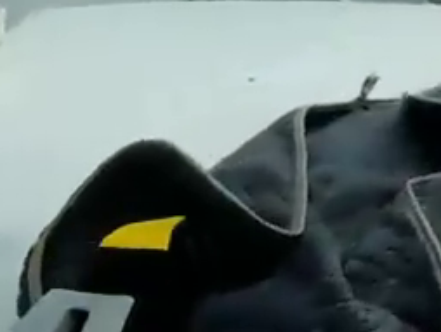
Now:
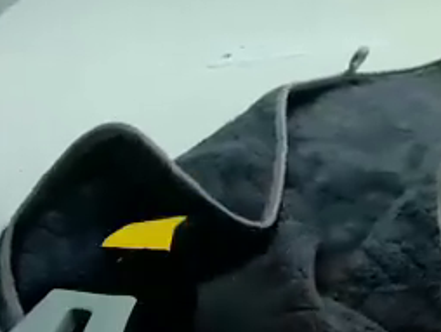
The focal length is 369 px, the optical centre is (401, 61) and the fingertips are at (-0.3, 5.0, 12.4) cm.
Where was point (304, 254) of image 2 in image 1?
[332, 261]
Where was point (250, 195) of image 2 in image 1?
[277, 206]
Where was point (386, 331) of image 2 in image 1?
[402, 328]
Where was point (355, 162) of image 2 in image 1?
[369, 180]
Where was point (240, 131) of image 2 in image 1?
[261, 148]
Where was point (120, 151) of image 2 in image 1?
[158, 163]
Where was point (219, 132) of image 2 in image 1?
[242, 149]
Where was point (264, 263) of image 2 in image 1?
[292, 268]
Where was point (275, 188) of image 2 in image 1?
[299, 200]
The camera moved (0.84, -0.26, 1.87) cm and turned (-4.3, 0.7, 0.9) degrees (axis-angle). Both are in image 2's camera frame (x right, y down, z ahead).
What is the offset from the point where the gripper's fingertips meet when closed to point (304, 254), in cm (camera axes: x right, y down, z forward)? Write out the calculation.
Same point in image 1: (332, 261)
Lens distortion: large, but it mostly cancels out here
With the camera's turn undone = (332, 261) rotated by (4.3, -0.7, -0.9) degrees = (333, 228)
Disparity in x = 333 − 304 = 29 px
Pixels from centre = 333 − 401 = -68 px
Depth = (focal length × move right − pixels from centre × move ahead) / disparity = (369 × 0.84 − (-68) × 1.87) / 29 = (309.96 − (-127.16)) / 29 = 437.12 / 29 = 15.1 cm
Right of the camera ≈ -4.5 cm
Down from the camera ≈ 9.0 cm
Offset = (right, down, depth) − fingertips = (-4.5, 9.0, 15.1) − (-0.3, 5.0, 12.4) = (-4.2, 4.0, 2.7) cm
Between the fingers? no
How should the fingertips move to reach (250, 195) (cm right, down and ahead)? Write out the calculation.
Same point in image 1: (277, 206)
Lens distortion: too large to triangulate
Depth ≈ 19.6 cm
Right of the camera ≈ -9.0 cm
Down from the camera ≈ 8.0 cm
Offset = (right, down, depth) − fingertips = (-9.0, 8.0, 19.6) − (-0.3, 5.0, 12.4) = (-8.7, 3.0, 7.2) cm
Between the fingers? no
